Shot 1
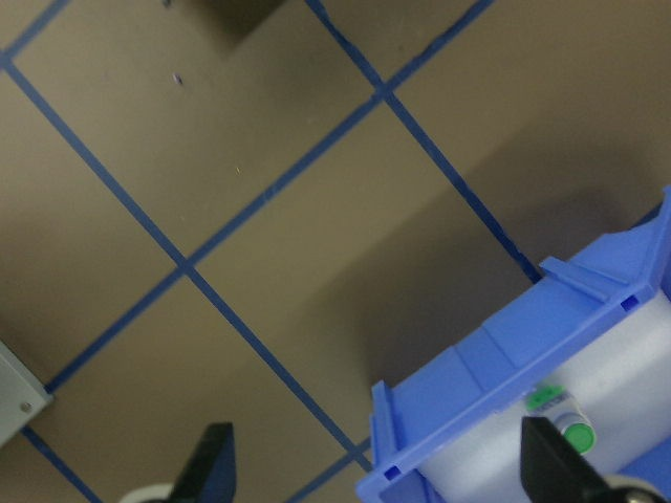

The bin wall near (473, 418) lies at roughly 31.4 cm from the camera.
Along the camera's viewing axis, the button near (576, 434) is 40.0 cm out.
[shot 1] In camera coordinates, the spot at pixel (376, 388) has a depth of 45.2 cm.
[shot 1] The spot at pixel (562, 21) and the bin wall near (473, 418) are 33.2 cm apart.
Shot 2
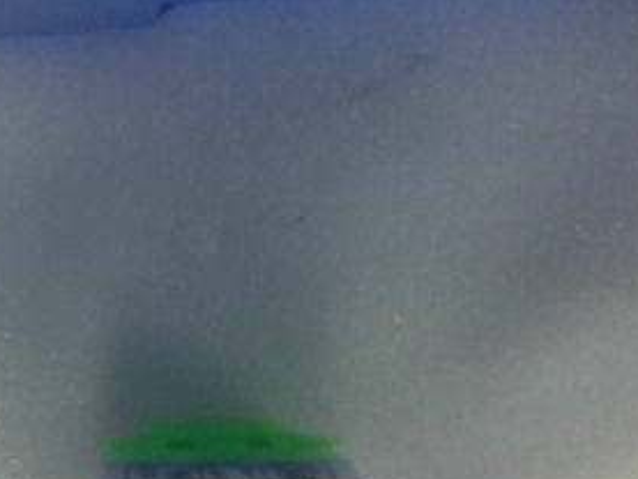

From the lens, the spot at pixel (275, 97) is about 19.5 cm away.
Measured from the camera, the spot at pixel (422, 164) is 20.1 cm away.
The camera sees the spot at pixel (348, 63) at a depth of 19.6 cm.
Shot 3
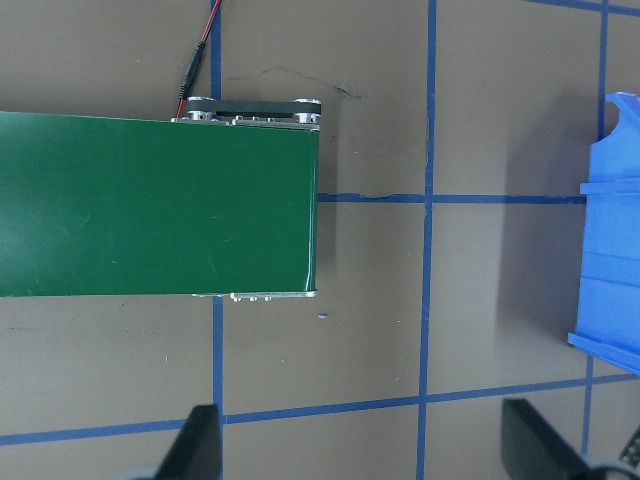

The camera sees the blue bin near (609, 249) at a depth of 55.0 cm.
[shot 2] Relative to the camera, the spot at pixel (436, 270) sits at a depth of 20.5 cm.
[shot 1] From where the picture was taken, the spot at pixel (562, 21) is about 40.7 cm away.
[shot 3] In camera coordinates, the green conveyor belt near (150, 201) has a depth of 39.6 cm.
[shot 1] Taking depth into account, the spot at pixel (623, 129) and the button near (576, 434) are 26.3 cm apart.
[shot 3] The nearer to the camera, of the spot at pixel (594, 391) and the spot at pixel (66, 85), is the spot at pixel (66, 85).
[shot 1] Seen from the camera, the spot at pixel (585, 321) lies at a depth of 30.7 cm.
